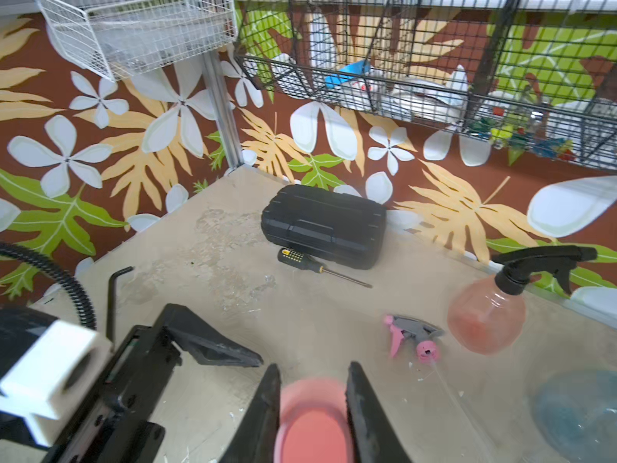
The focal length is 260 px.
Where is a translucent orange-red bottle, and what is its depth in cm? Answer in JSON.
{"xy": [486, 317], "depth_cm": 35.5}
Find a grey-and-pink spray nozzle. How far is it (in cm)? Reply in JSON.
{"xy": [406, 326], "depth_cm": 41.7}
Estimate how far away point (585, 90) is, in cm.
31.5
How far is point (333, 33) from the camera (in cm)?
44.8
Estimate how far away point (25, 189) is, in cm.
47.4
